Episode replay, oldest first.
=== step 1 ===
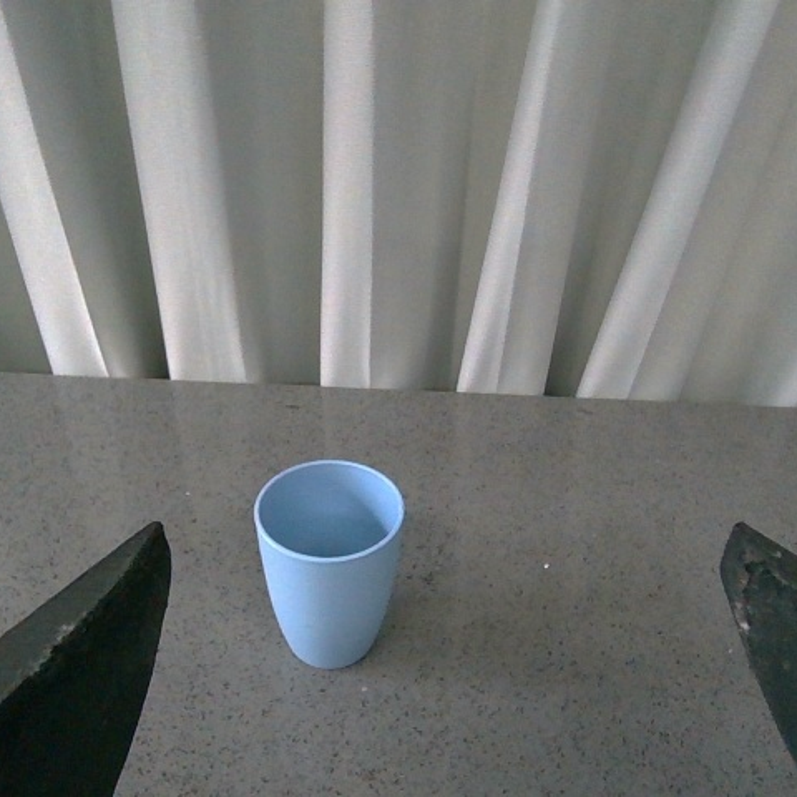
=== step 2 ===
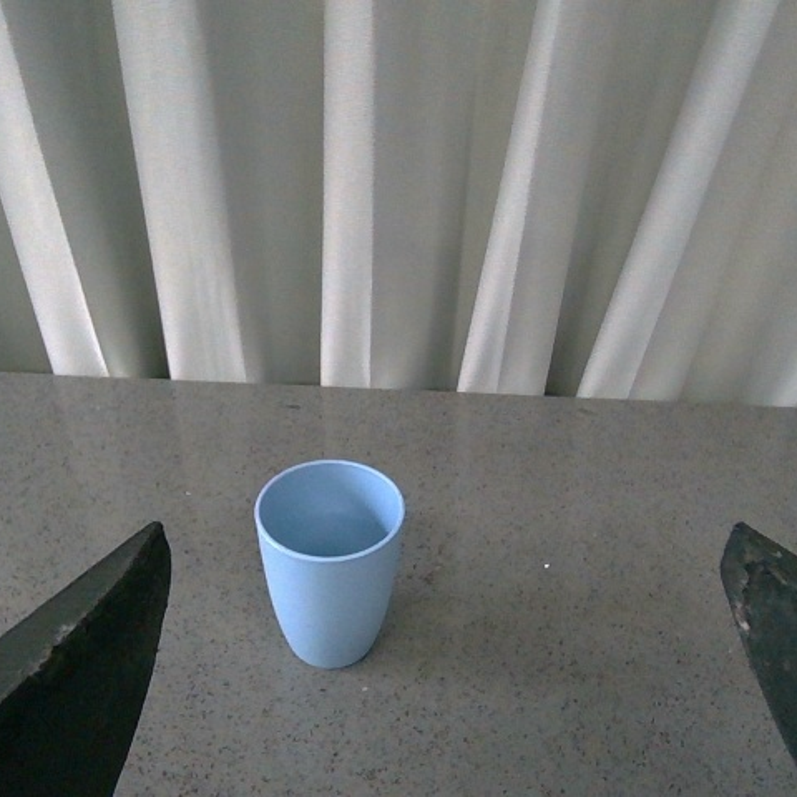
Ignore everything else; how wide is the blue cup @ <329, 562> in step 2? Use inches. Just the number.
2.8
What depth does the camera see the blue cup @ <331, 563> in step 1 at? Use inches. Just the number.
12.2
